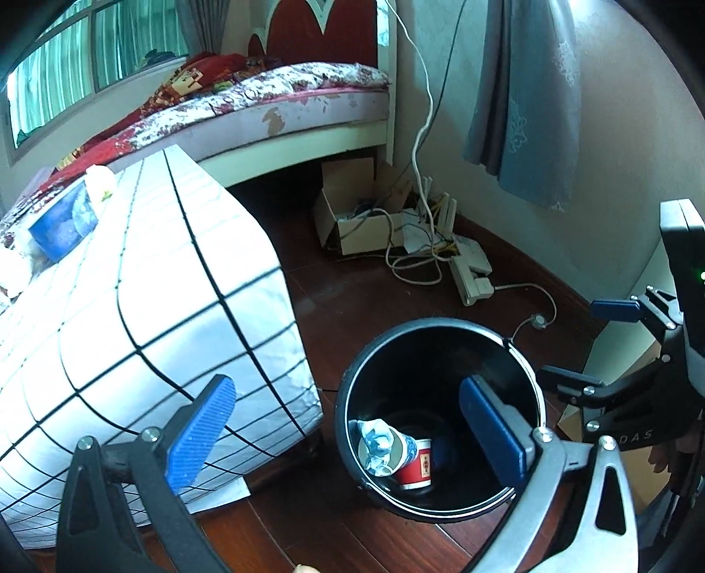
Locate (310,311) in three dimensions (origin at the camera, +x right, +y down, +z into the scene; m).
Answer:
(-0.082, 0.028, 0.658)

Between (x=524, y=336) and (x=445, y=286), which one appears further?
(x=445, y=286)

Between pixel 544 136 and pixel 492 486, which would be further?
pixel 544 136

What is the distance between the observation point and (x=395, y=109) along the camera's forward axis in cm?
77.1

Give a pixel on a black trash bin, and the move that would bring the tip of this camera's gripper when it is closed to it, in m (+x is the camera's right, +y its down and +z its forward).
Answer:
(352, 396), offset (0.009, 0.069, 0.149)

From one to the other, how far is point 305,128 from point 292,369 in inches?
27.83

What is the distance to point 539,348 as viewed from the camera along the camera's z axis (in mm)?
540

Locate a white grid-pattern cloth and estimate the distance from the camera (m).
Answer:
(132, 308), 0.091 m

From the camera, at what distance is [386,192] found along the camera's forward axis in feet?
2.816

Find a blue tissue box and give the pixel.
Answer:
(61,225)

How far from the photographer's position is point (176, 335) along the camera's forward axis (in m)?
0.101

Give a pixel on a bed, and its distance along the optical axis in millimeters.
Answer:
[273,106], 541 millimeters

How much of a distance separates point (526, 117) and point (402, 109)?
1.745 ft

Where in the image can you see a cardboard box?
(352, 220)

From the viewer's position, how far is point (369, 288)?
70.3 cm

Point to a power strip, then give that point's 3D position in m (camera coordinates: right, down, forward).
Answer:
(471, 273), at (0.339, -0.072, 0.661)

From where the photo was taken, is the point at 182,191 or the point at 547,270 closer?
the point at 182,191

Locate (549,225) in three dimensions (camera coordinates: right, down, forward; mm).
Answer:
(568, -207, 568)

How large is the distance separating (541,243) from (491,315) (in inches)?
10.99

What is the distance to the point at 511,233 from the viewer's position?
69.0 cm

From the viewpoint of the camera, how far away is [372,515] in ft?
1.130

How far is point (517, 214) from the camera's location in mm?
643

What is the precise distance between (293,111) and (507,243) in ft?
2.399
